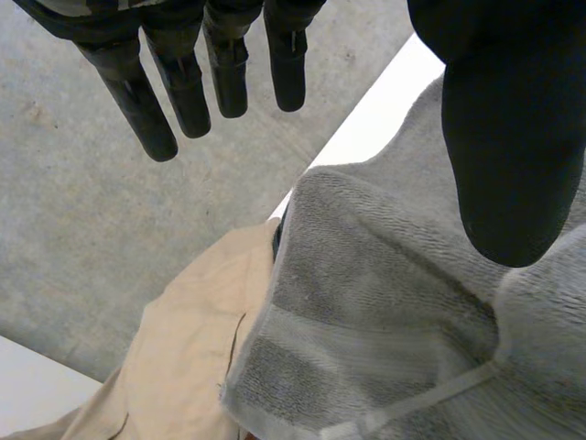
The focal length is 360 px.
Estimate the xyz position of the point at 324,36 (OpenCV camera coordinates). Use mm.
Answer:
(60, -367, 703)

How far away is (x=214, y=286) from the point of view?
0.40 metres

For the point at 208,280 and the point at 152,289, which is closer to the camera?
the point at 208,280

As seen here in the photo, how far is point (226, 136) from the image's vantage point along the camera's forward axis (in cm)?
66.7

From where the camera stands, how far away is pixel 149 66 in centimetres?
60.2

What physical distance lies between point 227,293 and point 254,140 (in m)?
0.39

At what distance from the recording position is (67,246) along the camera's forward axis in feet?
1.98

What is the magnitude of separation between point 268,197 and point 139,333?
364mm

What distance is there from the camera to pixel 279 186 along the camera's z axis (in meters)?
0.72

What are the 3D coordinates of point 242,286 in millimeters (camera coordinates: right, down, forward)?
(-54, 66, 372)

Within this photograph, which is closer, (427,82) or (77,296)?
(427,82)

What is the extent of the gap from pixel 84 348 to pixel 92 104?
425 mm

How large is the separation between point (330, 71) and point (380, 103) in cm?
14.8

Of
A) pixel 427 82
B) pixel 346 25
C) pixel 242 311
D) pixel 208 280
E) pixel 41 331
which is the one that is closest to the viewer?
pixel 242 311

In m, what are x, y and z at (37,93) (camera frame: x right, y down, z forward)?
(-0.399, -0.203, 0.556)

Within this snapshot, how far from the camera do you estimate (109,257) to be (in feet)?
2.06

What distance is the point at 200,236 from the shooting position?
0.68 m

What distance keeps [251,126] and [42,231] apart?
0.40 meters

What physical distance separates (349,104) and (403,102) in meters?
0.20

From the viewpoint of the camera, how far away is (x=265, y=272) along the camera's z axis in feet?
1.20

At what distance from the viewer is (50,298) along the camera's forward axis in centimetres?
60.6

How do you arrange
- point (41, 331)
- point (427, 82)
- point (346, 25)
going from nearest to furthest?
point (427, 82), point (41, 331), point (346, 25)
